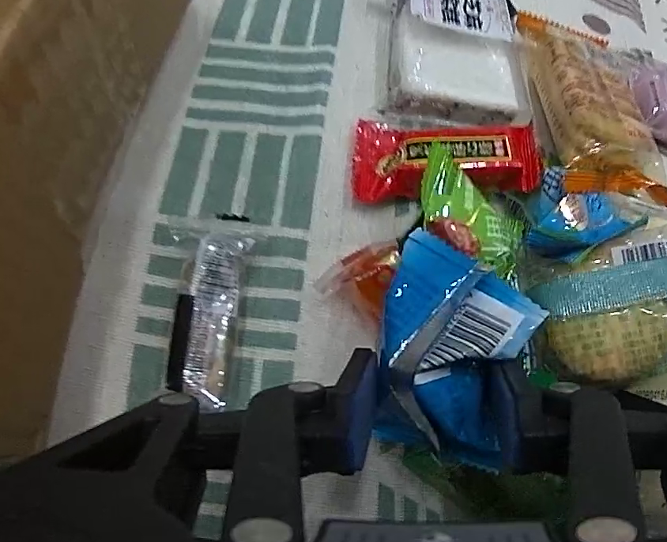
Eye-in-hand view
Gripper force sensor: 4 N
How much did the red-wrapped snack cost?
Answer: Can't tell from the photo.
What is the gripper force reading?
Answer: The gripper force sensor reads 4 N.
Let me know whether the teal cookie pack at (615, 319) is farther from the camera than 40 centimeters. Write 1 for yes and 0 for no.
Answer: 0
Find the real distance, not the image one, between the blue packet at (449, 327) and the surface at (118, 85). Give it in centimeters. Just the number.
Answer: 11.7
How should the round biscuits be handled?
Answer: Gently, to avoid crumbling them.
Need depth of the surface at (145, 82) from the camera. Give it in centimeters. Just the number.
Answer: 18.0
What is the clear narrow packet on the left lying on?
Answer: It is lying on the green and white patterned cloth.
